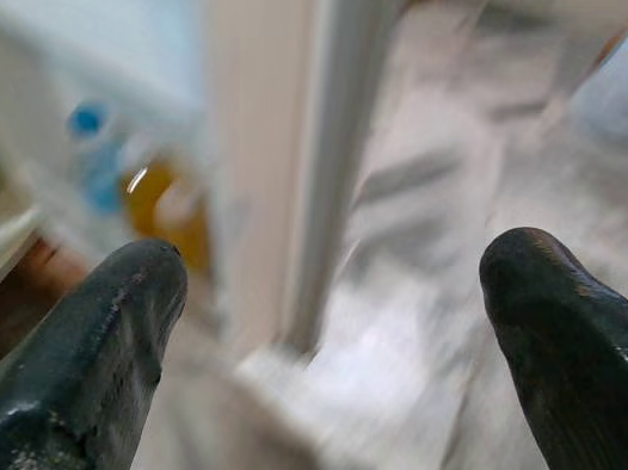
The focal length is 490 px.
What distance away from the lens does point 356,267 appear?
99.7 cm

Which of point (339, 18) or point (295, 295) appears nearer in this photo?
point (339, 18)

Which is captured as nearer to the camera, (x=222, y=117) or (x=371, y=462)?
(x=222, y=117)

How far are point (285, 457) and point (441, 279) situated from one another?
46.5cm

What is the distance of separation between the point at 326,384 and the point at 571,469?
803mm

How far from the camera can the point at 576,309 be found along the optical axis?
0.073m

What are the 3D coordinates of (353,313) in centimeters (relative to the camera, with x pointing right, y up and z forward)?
(7.6, -15.1, 93.2)

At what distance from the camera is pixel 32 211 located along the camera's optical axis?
597mm

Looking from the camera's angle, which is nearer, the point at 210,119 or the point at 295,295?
the point at 210,119

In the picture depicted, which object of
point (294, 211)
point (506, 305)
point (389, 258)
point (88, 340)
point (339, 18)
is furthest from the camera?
point (389, 258)

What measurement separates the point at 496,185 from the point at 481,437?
2.033 feet

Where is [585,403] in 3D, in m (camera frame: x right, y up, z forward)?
(0.038, -0.024, 0.069)

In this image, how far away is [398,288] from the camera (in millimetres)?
977

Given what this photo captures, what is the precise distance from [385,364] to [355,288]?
163 millimetres

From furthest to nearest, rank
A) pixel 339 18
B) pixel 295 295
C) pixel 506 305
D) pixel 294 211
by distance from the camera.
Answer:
pixel 295 295
pixel 294 211
pixel 339 18
pixel 506 305

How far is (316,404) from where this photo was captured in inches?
32.36

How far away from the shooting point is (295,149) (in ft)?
1.161

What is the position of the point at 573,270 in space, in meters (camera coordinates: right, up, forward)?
(0.043, -0.006, 0.081)

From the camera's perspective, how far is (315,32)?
0.282 metres

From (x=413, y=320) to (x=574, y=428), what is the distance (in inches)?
34.99

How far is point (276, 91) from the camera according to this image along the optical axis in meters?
0.302

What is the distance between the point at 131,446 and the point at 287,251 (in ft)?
1.222

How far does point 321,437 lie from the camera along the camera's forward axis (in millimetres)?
792
